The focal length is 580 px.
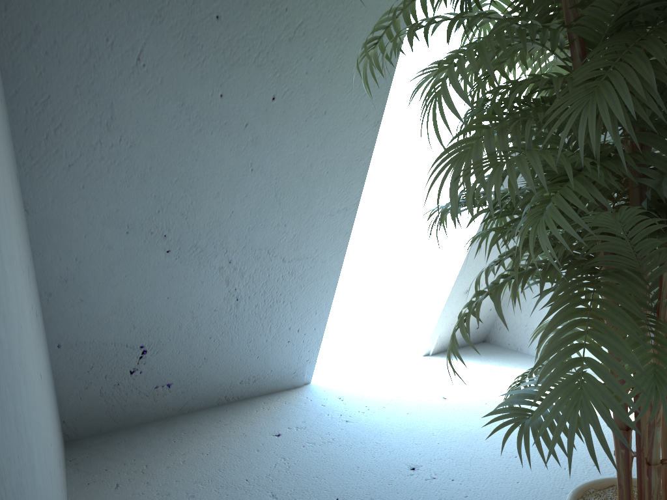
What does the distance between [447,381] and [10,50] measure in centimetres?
218

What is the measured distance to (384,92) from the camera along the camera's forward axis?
6.24ft

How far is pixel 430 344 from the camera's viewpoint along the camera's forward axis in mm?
3112

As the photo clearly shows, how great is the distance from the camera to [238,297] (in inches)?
88.8

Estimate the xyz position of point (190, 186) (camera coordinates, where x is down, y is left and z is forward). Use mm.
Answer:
(-201, 453, 1832)

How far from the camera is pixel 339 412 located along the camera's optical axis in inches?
97.0

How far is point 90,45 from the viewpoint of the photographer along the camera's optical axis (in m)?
1.44

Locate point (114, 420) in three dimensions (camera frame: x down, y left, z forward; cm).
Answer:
(72, 92, 243)

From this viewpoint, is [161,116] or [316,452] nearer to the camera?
[161,116]

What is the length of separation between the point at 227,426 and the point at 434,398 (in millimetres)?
899

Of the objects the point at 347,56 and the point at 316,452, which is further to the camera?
the point at 316,452

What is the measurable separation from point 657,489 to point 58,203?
164cm

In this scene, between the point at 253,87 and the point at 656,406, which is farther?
the point at 253,87

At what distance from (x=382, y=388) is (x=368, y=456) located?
0.68m

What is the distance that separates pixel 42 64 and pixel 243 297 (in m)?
1.13

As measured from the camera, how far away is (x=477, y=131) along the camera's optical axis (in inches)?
38.1

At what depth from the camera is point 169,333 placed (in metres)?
2.23

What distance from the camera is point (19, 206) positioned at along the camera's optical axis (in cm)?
142

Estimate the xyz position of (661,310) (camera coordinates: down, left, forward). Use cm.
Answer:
(11, -57, 100)

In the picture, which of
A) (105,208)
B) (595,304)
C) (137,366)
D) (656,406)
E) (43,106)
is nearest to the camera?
(656,406)

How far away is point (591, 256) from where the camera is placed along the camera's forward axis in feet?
3.67

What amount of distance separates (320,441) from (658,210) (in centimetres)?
155

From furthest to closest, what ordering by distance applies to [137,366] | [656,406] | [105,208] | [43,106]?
1. [137,366]
2. [105,208]
3. [43,106]
4. [656,406]
